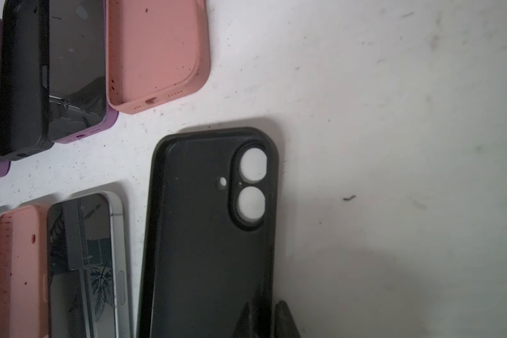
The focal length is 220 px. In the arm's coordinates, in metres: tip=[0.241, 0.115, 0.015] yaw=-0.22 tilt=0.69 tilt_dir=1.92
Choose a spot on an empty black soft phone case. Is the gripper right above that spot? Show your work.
Empty black soft phone case: at (205, 253)
Going straight down, the gripper lands at: (264, 310)
Gap right in the picture ≈ -0.034 m
Gap up in the picture ≈ 0.021 m
Picture right, in the arm's axes = (cos(yaw), sin(yaw)) = (cos(-0.22), sin(-0.22)) = (0.976, -0.218)
Picture up, in the arm's axes = (-sin(yaw), cos(yaw)) = (0.218, 0.976)
Move = gap right · picture right + gap up · picture up = -0.034 · (0.976, -0.218) + 0.021 · (0.218, 0.976) = (-0.029, 0.028) m
Target = tip + move = (0.241, 0.115) + (-0.029, 0.028) = (0.212, 0.143) m
Distance to move = √((-0.029)² + 0.028²) = 0.040 m
Lined up (within 0.02 m)? 0.040 ≥ 0.02, so no
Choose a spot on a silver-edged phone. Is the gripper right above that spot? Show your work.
Silver-edged phone: at (81, 286)
Going straight down, the gripper lands at: (264, 310)
Gap right in the picture ≈ -0.124 m
Gap up in the picture ≈ -0.003 m
Picture right, in the arm's axes = (cos(yaw), sin(yaw)) = (cos(-0.22), sin(-0.22)) = (0.976, -0.218)
Picture up, in the arm's axes = (-sin(yaw), cos(yaw)) = (0.218, 0.976)
Move = gap right · picture right + gap up · picture up = -0.124 · (0.976, -0.218) + (-0.003) · (0.218, 0.976) = (-0.122, 0.024) m
Target = tip + move = (0.241, 0.115) + (-0.122, 0.024) = (0.119, 0.139) m
Distance to move = √((-0.122)² + 0.024²) = 0.124 m
Lined up (within 0.02 m)? 0.124 ≥ 0.02, so no
